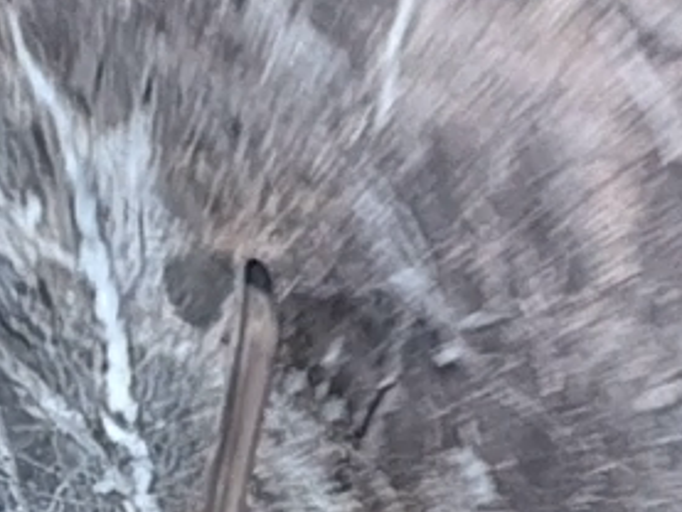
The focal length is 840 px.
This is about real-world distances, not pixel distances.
From pixel [247, 254] to pixel [525, 419] it is 80mm.
The depth of pixel [525, 419] is 204mm.
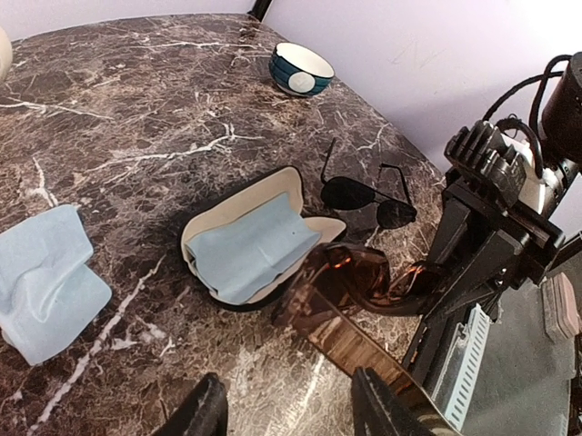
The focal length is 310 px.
From pixel [359, 228] to pixel [380, 148] it is 222mm.
The depth of pixel [220, 348] is 234mm.
